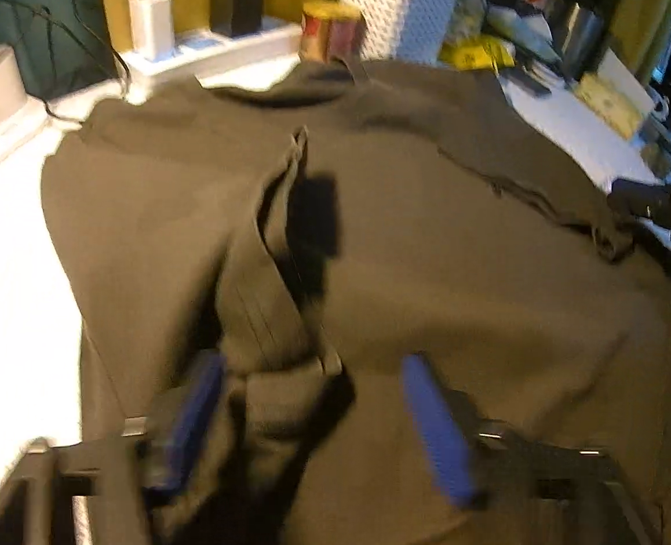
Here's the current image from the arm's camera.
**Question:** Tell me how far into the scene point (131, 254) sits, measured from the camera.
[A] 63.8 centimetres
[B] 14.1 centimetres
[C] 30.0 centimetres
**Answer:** [B] 14.1 centimetres

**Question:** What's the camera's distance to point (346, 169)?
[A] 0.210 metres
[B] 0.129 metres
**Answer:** [A] 0.210 metres

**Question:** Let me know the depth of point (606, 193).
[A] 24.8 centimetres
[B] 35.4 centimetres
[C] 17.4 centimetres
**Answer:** [A] 24.8 centimetres

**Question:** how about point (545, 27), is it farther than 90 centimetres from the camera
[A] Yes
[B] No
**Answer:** [B] No

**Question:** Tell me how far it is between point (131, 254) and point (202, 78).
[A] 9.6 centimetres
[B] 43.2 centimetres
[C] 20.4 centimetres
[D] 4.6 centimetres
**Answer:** [C] 20.4 centimetres

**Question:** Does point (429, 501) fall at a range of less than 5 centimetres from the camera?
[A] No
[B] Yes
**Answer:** [A] No

